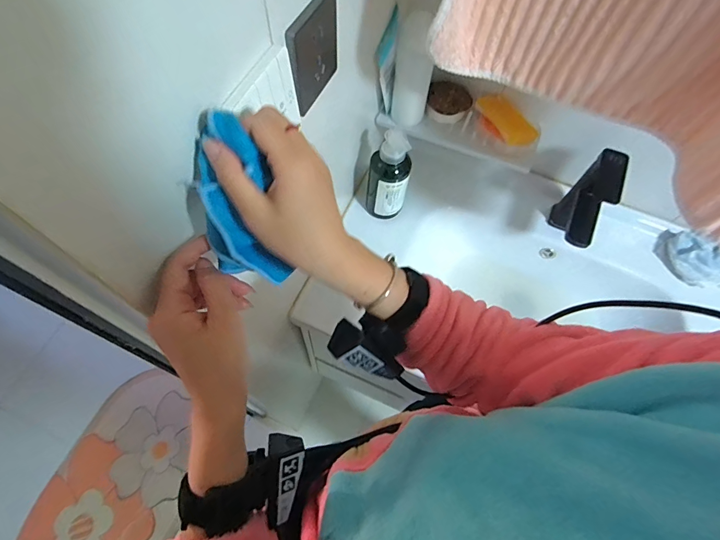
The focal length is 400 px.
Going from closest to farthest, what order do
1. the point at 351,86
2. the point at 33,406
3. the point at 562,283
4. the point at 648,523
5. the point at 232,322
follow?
1. the point at 648,523
2. the point at 232,322
3. the point at 351,86
4. the point at 562,283
5. the point at 33,406

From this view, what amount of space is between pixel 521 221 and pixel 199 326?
70.6 centimetres

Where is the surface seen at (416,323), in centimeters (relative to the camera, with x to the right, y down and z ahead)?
(4.8, 4.5, 33.7)

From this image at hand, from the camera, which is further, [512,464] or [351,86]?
[351,86]

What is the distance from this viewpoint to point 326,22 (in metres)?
0.390

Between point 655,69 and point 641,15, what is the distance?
0.052m

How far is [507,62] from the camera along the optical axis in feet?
1.536

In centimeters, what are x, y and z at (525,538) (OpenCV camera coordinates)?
(8.0, 13.0, 19.3)

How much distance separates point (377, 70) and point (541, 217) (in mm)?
444

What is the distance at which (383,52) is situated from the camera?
60.2 cm

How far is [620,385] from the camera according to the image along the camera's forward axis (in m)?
0.228

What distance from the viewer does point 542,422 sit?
0.243 metres

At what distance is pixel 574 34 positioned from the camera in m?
0.414

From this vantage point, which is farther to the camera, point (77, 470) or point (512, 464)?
point (77, 470)

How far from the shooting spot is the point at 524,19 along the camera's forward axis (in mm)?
431

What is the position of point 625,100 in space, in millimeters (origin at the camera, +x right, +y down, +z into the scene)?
(282, -180, 429)

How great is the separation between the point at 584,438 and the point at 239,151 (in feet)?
0.901

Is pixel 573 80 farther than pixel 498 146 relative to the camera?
No

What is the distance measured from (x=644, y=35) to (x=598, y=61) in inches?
1.79

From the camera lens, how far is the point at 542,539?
0.621 feet

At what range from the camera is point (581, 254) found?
79.7 centimetres

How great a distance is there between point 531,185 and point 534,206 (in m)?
0.045

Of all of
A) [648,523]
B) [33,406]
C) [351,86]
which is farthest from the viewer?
[33,406]
